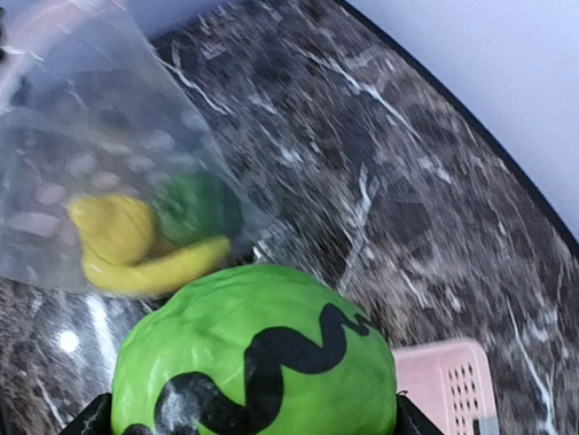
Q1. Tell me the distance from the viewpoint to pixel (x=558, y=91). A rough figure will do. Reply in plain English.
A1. The z-distance from the camera to pixel (x=558, y=91) is 14 in.

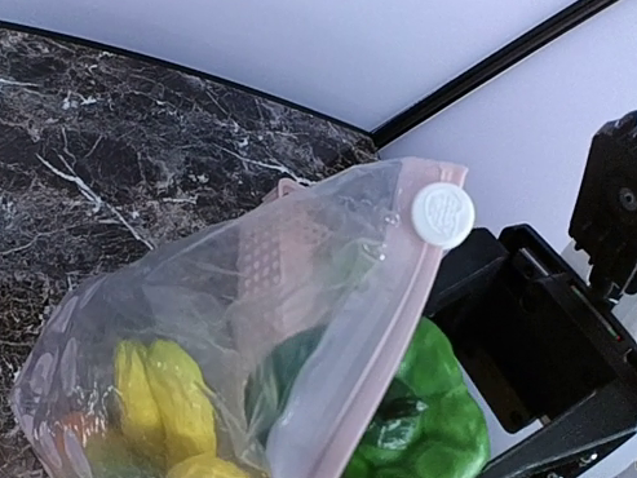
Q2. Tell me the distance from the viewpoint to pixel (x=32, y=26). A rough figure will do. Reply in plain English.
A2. The z-distance from the camera to pixel (x=32, y=26) is 16 in.

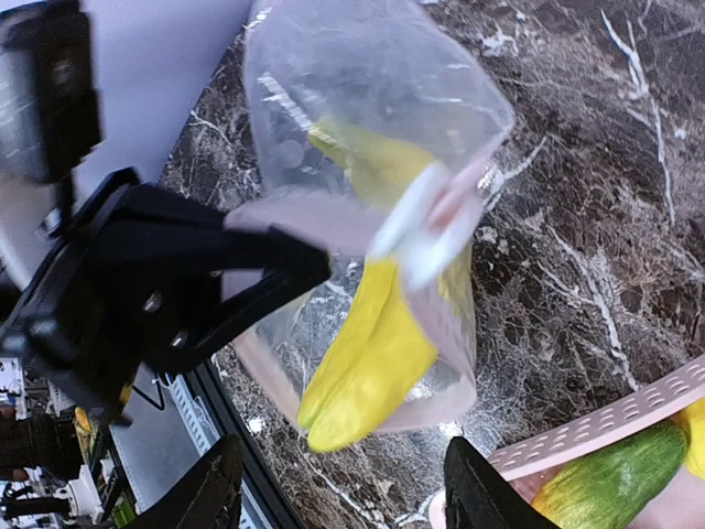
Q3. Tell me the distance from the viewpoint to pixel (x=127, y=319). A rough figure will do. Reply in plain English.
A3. The z-distance from the camera to pixel (x=127, y=319) is 5 in.

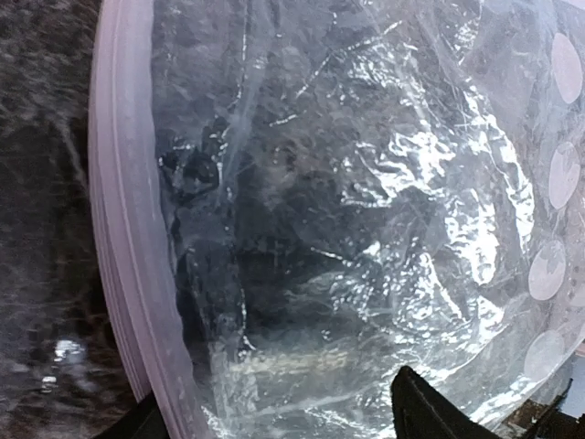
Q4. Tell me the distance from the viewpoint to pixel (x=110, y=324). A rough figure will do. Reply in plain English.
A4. The z-distance from the camera to pixel (x=110, y=324) is 3 in.

